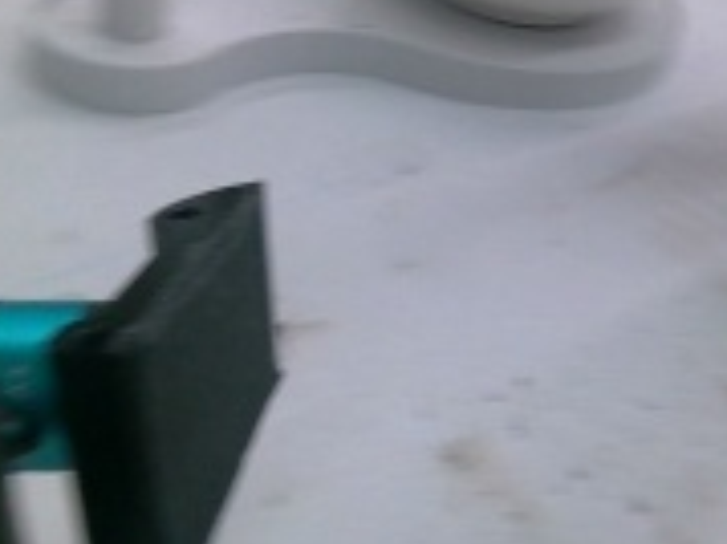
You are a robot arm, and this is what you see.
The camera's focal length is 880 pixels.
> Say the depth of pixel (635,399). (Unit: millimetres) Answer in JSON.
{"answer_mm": 204}
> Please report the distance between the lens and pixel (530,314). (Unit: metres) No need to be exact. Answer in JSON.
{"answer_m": 0.22}
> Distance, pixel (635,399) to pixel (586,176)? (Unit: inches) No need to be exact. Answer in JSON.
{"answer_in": 4}
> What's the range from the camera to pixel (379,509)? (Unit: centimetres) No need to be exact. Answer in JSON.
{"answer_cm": 18}
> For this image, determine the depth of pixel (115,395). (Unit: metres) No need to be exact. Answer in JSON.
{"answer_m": 0.08}
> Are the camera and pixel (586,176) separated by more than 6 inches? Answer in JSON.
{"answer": true}
